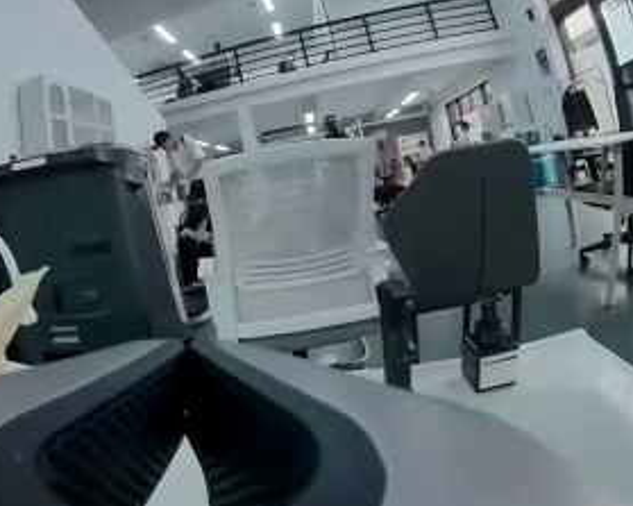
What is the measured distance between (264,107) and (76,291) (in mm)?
5239

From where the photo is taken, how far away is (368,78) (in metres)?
5.095

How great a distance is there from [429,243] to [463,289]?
0.160 m

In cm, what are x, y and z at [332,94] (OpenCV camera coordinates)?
(37.7, -256.4, 540.4)

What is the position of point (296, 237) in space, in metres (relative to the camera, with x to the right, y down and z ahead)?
(-0.051, -0.040, 0.911)

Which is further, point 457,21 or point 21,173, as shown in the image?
point 457,21

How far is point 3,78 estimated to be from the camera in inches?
57.28

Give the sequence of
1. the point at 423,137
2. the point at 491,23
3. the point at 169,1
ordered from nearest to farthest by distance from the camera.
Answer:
the point at 169,1 < the point at 491,23 < the point at 423,137

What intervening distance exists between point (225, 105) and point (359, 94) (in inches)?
90.64

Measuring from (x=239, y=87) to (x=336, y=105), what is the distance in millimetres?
1778

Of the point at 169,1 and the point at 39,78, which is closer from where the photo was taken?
the point at 39,78

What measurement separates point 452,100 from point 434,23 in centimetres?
178.0

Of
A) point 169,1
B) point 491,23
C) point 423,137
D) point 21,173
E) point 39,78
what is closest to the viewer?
point 21,173

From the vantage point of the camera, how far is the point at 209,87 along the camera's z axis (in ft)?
17.998

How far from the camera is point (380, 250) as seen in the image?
3.268ft

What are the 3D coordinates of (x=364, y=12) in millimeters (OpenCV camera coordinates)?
(1054, -3851, 5009)

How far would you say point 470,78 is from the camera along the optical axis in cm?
564.7

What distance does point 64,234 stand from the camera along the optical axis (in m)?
0.859

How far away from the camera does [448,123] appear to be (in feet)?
21.162

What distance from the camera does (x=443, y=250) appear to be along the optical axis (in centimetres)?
90.5

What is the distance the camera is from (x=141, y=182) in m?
1.044

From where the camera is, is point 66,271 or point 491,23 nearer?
point 66,271

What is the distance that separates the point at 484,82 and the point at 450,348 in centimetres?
560.8
